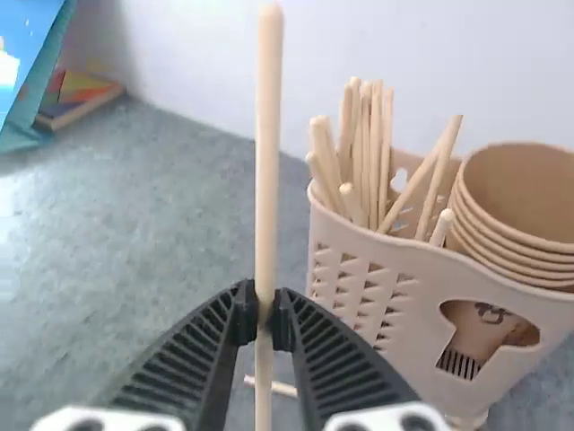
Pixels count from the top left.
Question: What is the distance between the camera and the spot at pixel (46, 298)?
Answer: 340 millimeters

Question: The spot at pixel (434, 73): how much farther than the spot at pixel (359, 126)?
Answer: 131 millimeters

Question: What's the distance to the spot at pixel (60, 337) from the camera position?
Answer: 315 millimeters

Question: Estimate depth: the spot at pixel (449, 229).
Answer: 196 millimeters

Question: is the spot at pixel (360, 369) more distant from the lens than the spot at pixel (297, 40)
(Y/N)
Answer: N

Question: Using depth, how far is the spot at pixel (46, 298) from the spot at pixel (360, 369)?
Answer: 337 millimeters

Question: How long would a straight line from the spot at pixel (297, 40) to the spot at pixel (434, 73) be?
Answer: 136 millimeters

